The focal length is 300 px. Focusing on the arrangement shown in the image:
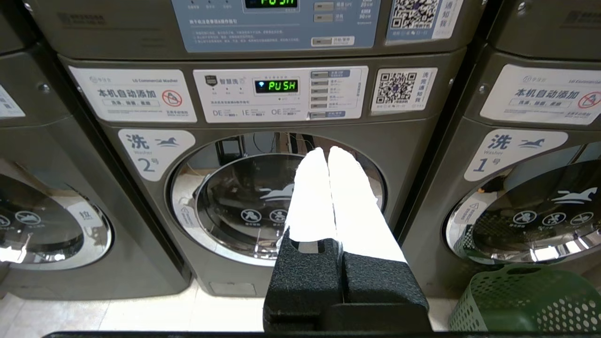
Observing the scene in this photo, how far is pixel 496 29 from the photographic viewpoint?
476mm

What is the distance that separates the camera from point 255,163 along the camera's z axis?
0.654 m

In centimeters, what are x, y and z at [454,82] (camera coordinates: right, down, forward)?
(29.3, -16.6, 58.7)

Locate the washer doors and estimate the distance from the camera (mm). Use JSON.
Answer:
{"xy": [277, 207], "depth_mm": 770}

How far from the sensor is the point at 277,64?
1.557 feet

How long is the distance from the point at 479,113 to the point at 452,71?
0.104m

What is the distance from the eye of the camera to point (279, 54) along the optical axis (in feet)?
1.515

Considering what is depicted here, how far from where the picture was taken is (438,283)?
1.071 meters

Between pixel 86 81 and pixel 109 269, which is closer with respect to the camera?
pixel 86 81

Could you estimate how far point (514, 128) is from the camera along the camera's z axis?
0.566 metres

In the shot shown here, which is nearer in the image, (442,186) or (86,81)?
(86,81)

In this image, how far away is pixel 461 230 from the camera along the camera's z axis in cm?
81.4

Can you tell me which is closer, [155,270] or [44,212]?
[44,212]

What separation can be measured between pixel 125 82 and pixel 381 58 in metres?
0.415

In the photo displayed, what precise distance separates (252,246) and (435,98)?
0.623 m

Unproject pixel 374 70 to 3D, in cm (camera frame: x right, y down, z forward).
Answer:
(11.7, -15.9, 49.6)

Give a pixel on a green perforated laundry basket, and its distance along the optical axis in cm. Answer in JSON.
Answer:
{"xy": [526, 301], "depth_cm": 108.2}

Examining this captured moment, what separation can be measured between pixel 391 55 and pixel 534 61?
8.71 inches

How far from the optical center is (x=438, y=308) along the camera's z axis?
45.58 inches
